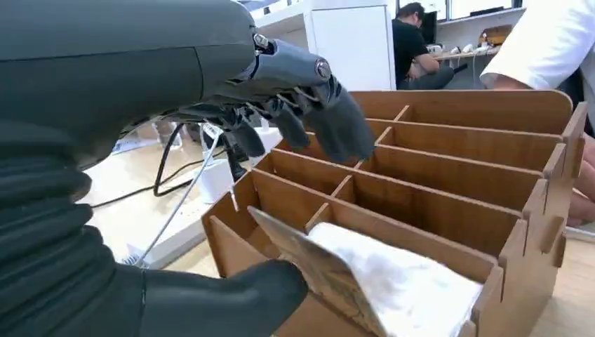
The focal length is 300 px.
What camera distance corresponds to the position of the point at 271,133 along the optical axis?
383 millimetres

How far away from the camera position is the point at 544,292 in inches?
6.88

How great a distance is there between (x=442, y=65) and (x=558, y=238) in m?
1.867

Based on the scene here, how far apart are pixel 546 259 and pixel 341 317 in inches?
4.65

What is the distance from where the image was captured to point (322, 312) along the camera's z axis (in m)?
0.139

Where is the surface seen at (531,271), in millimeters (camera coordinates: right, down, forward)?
(110, 49, 143)

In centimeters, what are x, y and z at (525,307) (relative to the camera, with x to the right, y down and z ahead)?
(11.5, 7.1, 15.3)

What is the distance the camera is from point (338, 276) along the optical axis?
98 mm

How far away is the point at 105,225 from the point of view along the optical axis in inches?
17.04

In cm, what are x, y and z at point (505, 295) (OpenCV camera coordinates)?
(8.3, 5.1, 12.2)

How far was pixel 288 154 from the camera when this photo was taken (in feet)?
0.811

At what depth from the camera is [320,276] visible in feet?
0.375

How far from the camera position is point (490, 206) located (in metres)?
0.132

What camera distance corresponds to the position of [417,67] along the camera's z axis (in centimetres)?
167.9
